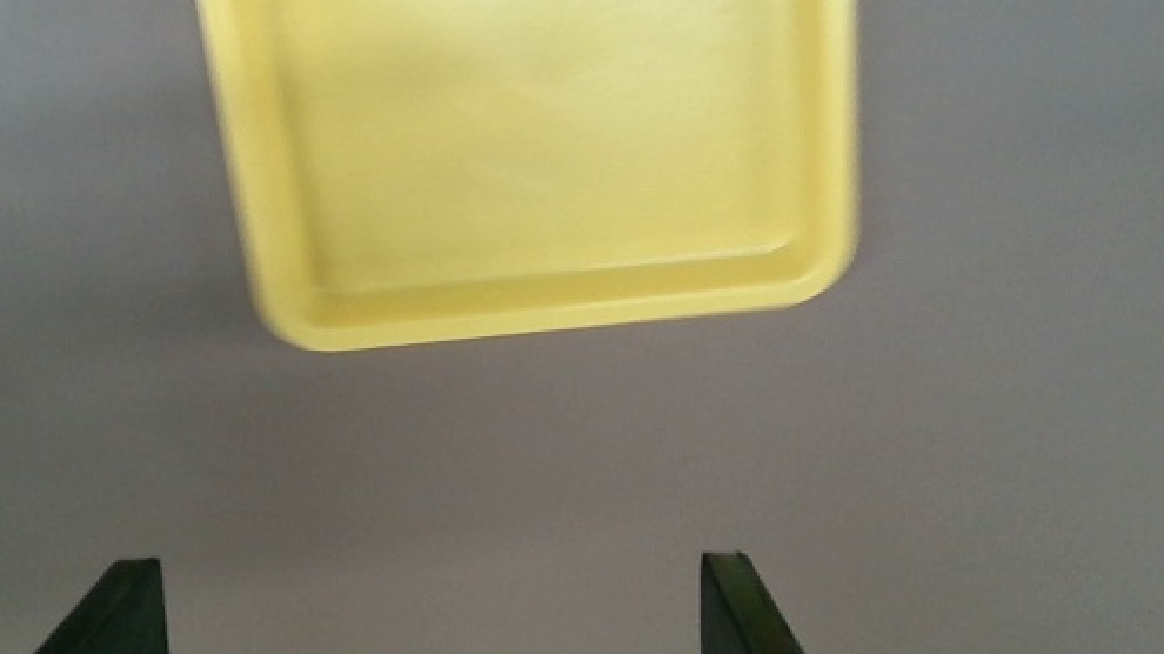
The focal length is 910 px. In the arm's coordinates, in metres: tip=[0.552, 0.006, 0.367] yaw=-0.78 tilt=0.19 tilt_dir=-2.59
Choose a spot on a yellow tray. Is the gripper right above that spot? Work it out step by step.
Yellow tray: at (532, 71)
Going straight down, the gripper lands at: (496, 155)
Gap right in the image ≈ 0.021 m
Gap up in the image ≈ 0.047 m
Image right, in the arm's axes = (cos(yaw), sin(yaw)) = (cos(-0.78), sin(-0.78)) = (0.711, -0.703)
Image up, in the arm's axes = (-sin(yaw), cos(yaw)) = (0.703, 0.711)
Move = gap right * image right + gap up * image up = 0.021 * (0.711, -0.703) + 0.047 * (0.703, 0.711) = (0.048, 0.019) m
Goal = tip + move = (0.552, 0.006) + (0.048, 0.019) = (0.600, 0.025) m
Length of the move = sqrt(0.048^2 + 0.019^2) = 0.052 m
Lined up (within 0.02 m)? 0.052 >= 0.02, so no
